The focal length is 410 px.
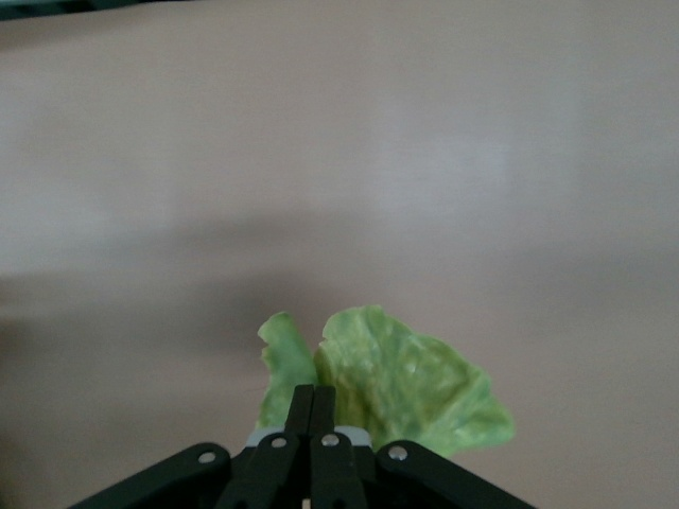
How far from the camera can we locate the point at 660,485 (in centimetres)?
45.8

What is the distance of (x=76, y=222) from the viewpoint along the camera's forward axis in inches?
17.07

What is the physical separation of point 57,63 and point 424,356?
1.547 ft

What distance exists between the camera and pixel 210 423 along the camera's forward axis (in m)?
0.46

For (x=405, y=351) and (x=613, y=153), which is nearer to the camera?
(x=405, y=351)

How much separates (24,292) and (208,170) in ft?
0.80

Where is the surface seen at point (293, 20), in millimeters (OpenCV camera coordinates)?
(-49, -236, 407)

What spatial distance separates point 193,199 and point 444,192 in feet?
0.86

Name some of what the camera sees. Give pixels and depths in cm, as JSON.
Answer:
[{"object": "crinkled lettuce", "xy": [408, 387], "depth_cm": 16.3}]

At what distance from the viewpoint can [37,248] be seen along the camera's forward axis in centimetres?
43.7

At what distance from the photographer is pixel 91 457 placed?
46.5cm

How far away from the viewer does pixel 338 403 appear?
16.1 cm

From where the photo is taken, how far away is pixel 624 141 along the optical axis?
0.42 metres

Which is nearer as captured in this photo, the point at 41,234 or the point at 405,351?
the point at 405,351

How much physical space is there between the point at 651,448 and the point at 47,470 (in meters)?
0.68

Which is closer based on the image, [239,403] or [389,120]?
[389,120]

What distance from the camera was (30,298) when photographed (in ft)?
1.46

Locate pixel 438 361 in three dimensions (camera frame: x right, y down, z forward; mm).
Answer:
(40, 44, 170)
